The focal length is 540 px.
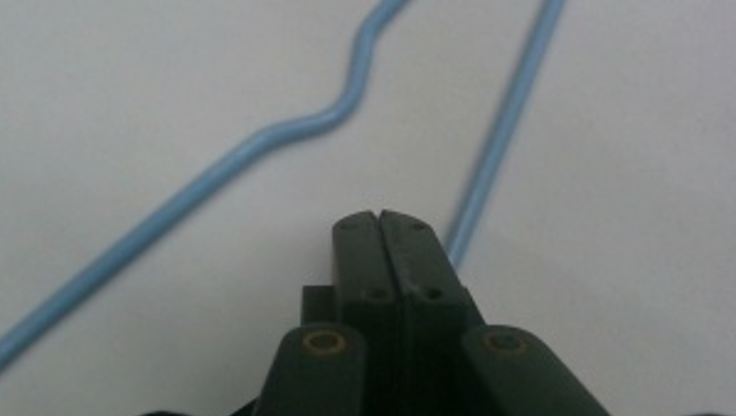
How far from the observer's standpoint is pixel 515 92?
13.2 cm

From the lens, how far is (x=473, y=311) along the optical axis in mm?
77

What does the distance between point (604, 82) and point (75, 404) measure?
14.1cm

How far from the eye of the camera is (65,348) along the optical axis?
11.1 centimetres

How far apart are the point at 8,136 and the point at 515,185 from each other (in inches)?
4.79

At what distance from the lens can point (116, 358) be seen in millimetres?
111

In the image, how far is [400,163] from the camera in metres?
0.126

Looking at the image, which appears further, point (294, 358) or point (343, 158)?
point (343, 158)

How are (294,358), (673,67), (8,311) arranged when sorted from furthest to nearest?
1. (673,67)
2. (8,311)
3. (294,358)

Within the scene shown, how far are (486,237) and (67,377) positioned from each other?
0.317 ft

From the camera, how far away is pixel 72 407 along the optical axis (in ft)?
0.353

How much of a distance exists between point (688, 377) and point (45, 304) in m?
0.139

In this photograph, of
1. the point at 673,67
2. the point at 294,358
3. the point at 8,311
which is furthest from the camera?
the point at 673,67

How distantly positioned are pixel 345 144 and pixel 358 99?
0.011m

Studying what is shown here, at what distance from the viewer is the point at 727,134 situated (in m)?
0.130

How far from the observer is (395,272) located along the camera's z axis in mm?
80

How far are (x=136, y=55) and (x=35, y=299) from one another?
6.4cm

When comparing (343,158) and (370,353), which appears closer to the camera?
(370,353)

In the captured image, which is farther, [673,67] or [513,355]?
[673,67]

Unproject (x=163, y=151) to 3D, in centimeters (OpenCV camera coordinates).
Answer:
(-4.9, -1.3, 12.5)

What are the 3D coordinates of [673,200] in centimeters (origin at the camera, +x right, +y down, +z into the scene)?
(6.8, -0.2, 12.5)

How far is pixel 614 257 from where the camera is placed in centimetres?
12.1

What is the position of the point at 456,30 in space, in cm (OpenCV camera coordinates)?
(2.2, -4.4, 13.6)
